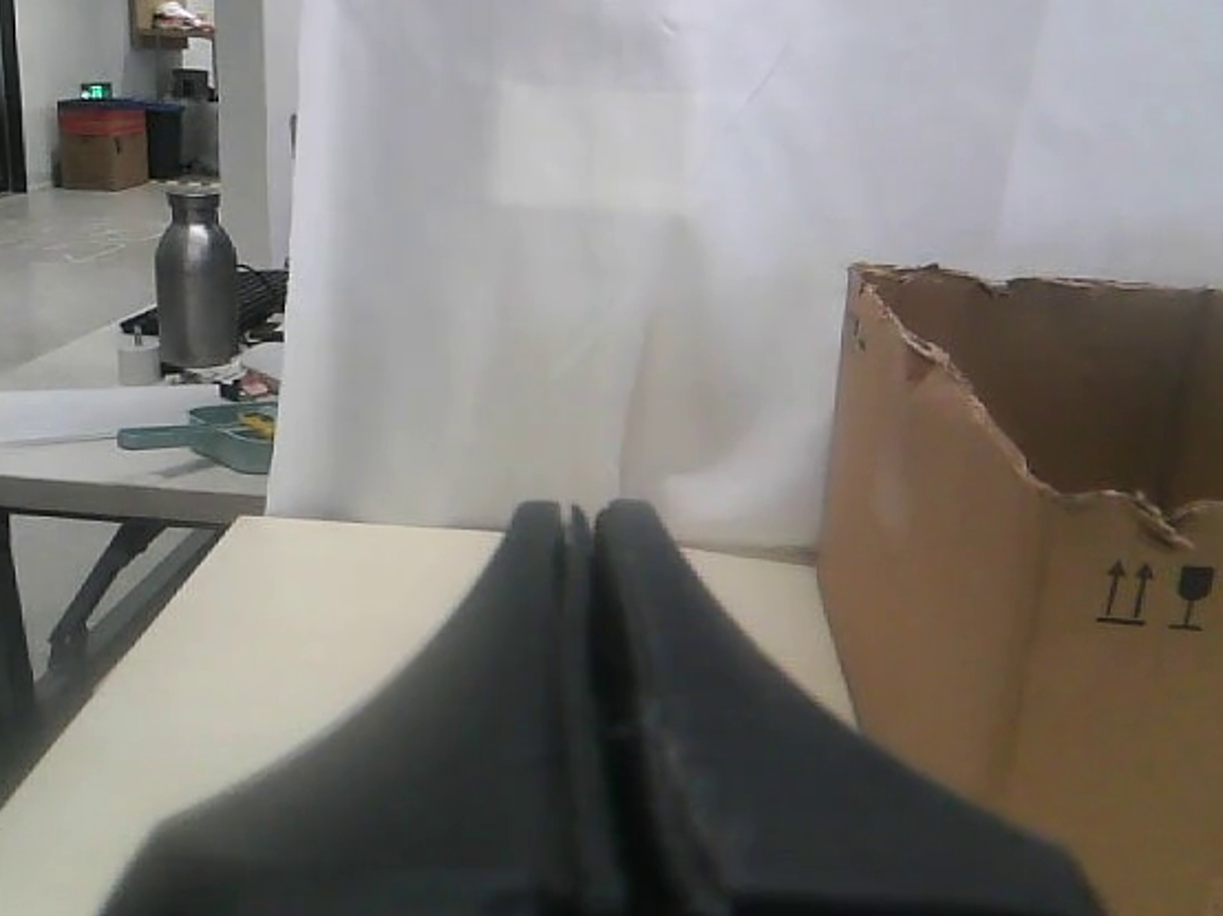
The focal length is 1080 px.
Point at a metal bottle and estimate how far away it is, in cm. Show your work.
Pixel: (197, 299)
Endpoints: (191, 186), (200, 366)
Apparent span = sqrt((200 - 191)^2 + (366 - 186)^2) = 180 px
Real span ≈ 17.7 cm
Distance from the camera = focal length * real span / apparent span = 1080 * 17.7 / 180 = 106.2 cm
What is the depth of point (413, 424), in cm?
69.6
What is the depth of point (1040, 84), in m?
0.62
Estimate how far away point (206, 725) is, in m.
0.51
